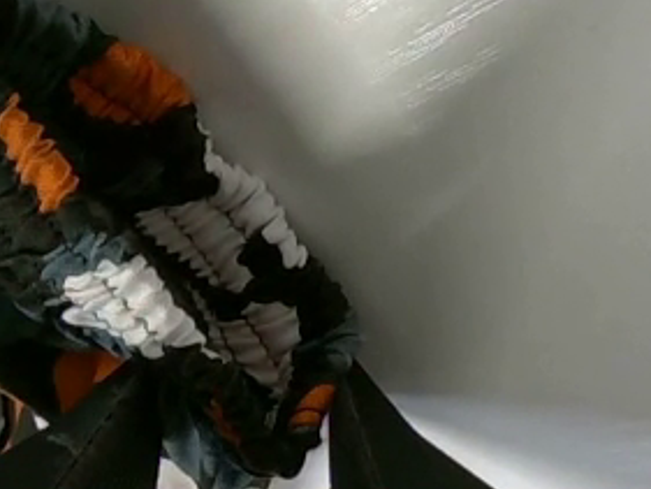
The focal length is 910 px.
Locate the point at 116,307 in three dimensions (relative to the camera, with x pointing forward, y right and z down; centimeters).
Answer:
(11.1, -2.6, 0.8)

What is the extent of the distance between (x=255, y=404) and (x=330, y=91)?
0.045 m

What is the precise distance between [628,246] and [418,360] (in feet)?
0.136

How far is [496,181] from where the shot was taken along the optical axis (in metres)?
0.111

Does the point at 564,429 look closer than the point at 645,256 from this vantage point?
No

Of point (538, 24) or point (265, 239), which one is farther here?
point (265, 239)

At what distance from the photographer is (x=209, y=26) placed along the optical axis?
119mm

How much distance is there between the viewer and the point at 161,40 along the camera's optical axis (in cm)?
12.5

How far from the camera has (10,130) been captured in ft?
0.336

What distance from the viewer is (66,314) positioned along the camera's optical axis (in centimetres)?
11.7

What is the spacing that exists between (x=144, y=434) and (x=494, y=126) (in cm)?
6.6

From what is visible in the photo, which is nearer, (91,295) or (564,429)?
(91,295)

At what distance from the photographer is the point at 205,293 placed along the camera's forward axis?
12.3 cm

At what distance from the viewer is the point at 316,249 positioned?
0.135 meters

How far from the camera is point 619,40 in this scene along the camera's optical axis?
9.3cm

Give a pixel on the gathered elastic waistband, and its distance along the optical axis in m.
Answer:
(167, 253), 0.119 m

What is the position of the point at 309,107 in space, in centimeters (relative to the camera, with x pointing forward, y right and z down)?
(11.9, -0.2, -1.8)

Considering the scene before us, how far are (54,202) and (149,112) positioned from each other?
0.018 metres
